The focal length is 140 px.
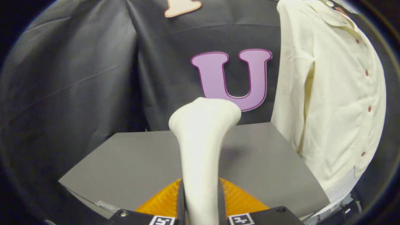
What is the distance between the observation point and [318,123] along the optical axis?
180mm

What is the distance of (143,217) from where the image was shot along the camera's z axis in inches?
2.19

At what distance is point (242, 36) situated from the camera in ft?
1.48

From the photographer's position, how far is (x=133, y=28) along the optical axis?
43.2 centimetres

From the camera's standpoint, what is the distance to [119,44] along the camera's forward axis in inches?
15.98

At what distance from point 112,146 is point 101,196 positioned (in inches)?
8.17

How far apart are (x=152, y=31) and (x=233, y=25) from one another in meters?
0.32

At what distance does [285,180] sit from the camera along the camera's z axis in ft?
0.52

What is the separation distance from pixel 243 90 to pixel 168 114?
0.34 metres

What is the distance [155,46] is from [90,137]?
0.47m

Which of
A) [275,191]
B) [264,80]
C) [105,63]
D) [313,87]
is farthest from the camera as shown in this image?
[264,80]

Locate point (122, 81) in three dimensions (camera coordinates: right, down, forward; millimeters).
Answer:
(-272, -130, 434)

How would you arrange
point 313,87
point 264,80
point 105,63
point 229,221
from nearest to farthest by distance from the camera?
point 229,221, point 313,87, point 105,63, point 264,80

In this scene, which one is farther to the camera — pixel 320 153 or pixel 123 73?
pixel 123 73

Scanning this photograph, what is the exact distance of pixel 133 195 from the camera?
0.16 m

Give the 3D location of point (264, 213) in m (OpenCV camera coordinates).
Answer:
(0.038, 0.069, 0.056)

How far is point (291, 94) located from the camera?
23.6 cm

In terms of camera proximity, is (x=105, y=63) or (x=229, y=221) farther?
(x=105, y=63)

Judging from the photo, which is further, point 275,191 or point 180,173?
point 180,173

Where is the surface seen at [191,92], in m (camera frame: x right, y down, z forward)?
(-0.039, -0.100, 0.595)

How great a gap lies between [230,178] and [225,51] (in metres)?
0.49

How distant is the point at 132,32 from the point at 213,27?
321 millimetres

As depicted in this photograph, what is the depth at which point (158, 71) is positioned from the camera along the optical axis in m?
0.54
